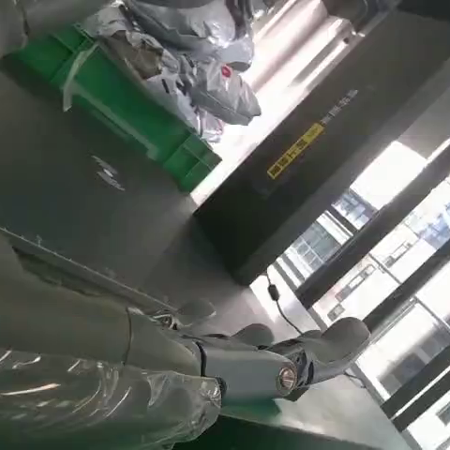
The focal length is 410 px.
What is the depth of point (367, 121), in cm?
47.3
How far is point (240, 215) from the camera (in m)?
0.516
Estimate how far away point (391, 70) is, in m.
0.489
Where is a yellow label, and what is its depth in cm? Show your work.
Location: (275, 171)
Edges: (269, 176), (321, 125)
Span in the image = √((321 - 269)² + (176 - 125)²) = 73 px
Physical span ≈ 9.2 cm
Depth = focal length × physical span / span in the image = 410 × 9.2 / 73 = 51.7 cm
